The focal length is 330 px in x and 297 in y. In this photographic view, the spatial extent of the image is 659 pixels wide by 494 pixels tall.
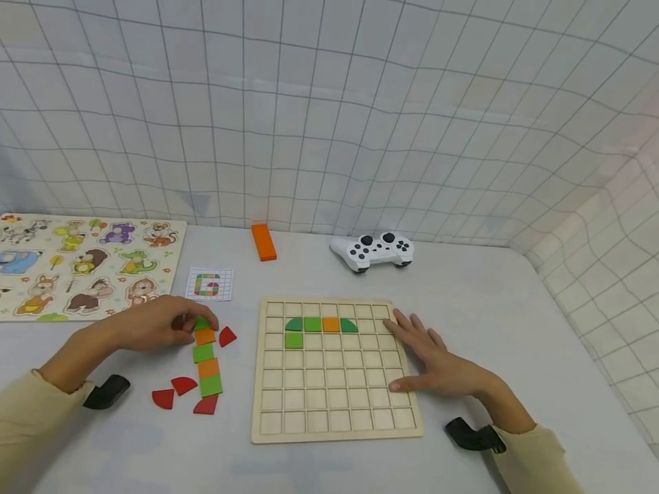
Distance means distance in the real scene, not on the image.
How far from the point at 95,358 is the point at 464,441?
1.444 ft

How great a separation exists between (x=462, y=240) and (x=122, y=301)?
650 millimetres

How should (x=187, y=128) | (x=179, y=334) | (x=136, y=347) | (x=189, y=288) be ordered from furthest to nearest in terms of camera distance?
(x=189, y=288)
(x=187, y=128)
(x=179, y=334)
(x=136, y=347)

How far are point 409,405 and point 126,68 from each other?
60.4 centimetres

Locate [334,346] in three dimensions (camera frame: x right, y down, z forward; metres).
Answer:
(0.007, 0.165, 0.494)

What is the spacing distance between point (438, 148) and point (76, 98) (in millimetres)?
524

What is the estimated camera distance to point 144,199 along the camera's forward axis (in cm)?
56.4

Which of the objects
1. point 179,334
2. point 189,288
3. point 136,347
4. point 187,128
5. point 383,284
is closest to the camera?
point 136,347

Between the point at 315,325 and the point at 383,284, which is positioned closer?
the point at 315,325

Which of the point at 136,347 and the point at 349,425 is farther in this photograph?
the point at 349,425

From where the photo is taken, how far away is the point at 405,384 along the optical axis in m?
0.459

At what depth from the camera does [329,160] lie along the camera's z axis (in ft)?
1.752

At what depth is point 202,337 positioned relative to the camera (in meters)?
0.466

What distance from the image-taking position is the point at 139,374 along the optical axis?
41.6 cm

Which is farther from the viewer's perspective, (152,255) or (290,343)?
(152,255)

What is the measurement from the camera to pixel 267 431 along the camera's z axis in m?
0.401

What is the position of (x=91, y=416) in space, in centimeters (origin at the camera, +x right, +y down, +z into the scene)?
(-27.3, 21.6, 37.1)

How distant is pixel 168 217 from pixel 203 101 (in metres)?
0.257

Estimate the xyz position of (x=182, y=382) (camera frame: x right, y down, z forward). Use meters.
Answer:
(-0.189, 0.192, 0.418)

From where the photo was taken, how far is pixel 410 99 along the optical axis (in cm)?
46.5

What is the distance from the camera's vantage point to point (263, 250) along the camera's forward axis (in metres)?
0.591

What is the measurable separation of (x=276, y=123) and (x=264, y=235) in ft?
0.735

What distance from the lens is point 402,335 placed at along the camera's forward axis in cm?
51.7
